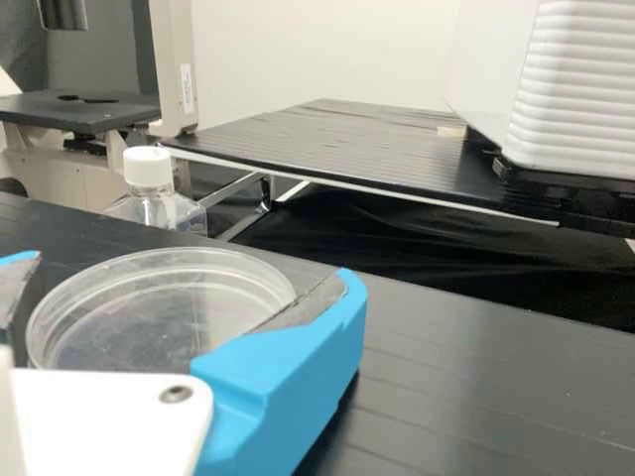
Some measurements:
i need the depth for point (580, 72)
Tell me briefly.
The z-distance from the camera to point (580, 72) is 27.4 cm.

farther from camera: point (224, 181) than point (459, 359)? (yes/no)
Yes.

Along the viewing direction, how far away is point (465, 293)? Tell me briefly.
In camera coordinates, point (465, 293) has a depth of 61.1 cm.

Judge whether point (320, 179) lies more than 60 cm away from the camera. (yes/no)
No.

